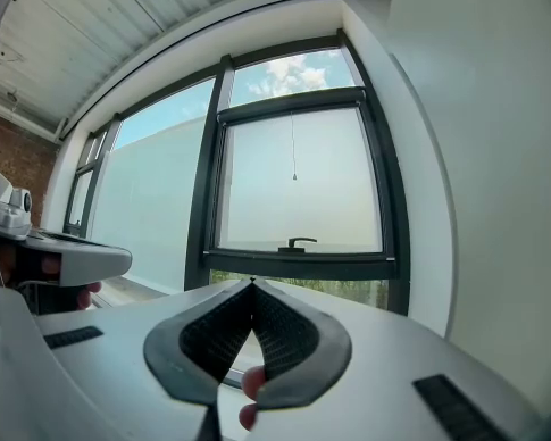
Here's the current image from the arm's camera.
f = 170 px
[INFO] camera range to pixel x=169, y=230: 96.3 cm
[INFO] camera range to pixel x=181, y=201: 95.9 cm
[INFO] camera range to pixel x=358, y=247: 73.4 cm
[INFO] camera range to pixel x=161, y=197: 100.9 cm
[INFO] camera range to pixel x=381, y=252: 65.8 cm
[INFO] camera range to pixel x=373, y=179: 73.0 cm
